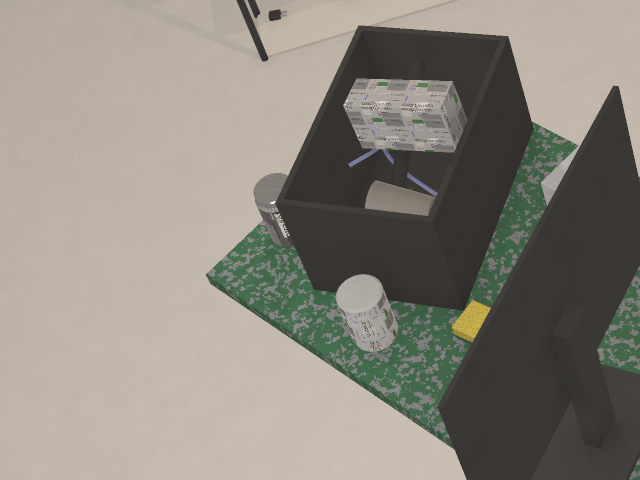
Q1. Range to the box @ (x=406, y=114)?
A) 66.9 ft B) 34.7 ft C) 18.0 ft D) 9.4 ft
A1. D)

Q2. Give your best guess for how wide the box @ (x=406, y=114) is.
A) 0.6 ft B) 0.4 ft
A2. B)

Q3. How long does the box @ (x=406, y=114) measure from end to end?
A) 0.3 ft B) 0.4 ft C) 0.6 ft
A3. C)

